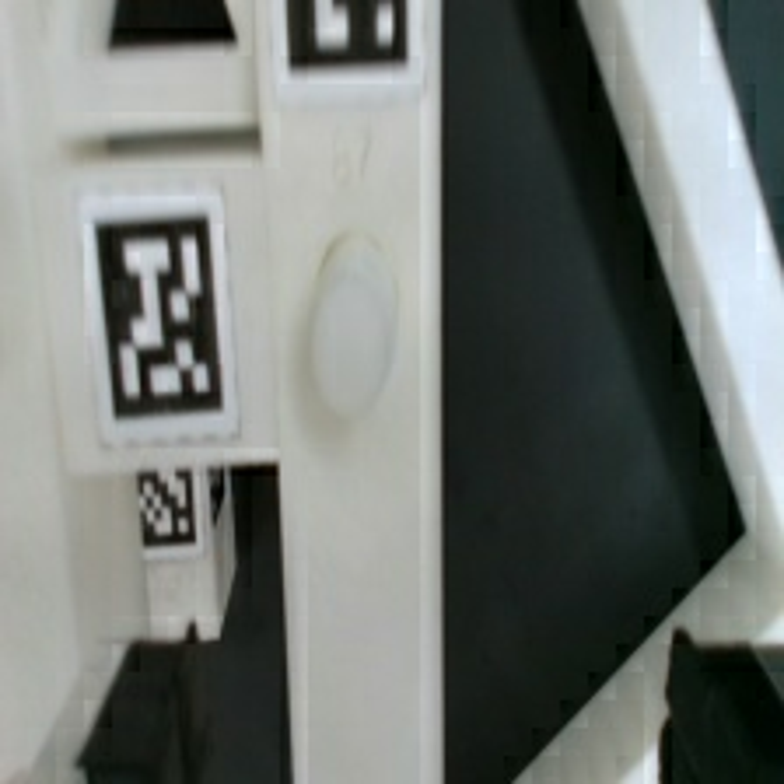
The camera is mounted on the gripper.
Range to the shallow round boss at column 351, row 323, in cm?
8.3
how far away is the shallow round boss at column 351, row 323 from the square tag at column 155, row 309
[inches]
1.5
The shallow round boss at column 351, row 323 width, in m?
0.013
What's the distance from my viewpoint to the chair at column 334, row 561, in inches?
4.2
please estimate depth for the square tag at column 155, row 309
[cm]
9.8
